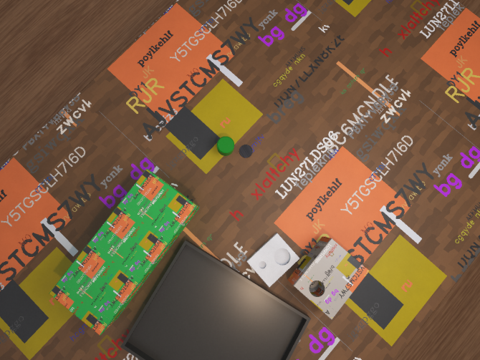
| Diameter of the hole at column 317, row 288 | 2.2cm |
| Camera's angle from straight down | 7 degrees |
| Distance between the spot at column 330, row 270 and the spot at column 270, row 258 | 8.5cm |
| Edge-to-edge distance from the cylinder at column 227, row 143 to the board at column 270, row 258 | 14.1cm |
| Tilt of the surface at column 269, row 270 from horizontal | 1 degree |
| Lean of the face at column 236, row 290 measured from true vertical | 90 degrees |
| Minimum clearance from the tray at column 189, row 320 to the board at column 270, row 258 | 0.5cm |
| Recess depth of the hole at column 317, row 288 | 2.7cm |
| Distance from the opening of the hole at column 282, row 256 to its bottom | 0.7cm |
